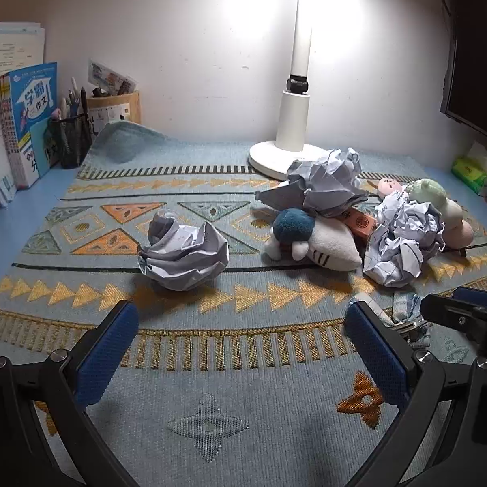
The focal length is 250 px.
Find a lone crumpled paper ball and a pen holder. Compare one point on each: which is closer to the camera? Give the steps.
Lone crumpled paper ball: at (183, 254), depth ≈ 16.6 cm
Pen holder: at (71, 138), depth ≈ 35.0 cm
Comparison: 16.6 < 35.0
Closer to the camera: lone crumpled paper ball
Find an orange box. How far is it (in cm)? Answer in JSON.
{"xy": [361, 222], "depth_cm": 21.4}
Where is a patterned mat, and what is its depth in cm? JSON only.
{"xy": [202, 365], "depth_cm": 14.0}
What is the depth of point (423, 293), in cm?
18.9
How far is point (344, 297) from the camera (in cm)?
18.8
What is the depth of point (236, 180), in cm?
33.9
